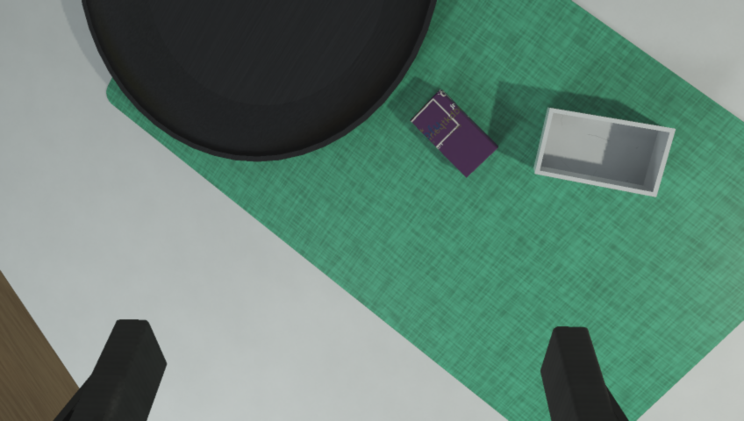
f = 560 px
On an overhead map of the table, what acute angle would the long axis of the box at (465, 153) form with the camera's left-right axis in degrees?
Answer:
44
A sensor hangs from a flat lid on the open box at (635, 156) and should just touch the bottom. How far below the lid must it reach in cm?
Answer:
2.6
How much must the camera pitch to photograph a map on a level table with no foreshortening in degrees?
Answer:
18
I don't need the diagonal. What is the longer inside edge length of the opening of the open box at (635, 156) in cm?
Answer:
6.1
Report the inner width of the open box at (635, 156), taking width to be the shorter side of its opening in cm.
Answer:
3.3
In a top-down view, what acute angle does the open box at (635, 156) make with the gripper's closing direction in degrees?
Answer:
9
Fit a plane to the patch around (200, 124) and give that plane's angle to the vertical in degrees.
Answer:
58
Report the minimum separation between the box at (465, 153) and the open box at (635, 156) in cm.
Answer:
2.4
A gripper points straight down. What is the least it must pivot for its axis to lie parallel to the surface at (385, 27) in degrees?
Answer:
67
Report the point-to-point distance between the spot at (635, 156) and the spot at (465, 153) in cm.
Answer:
10.0
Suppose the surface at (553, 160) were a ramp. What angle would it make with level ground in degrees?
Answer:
0
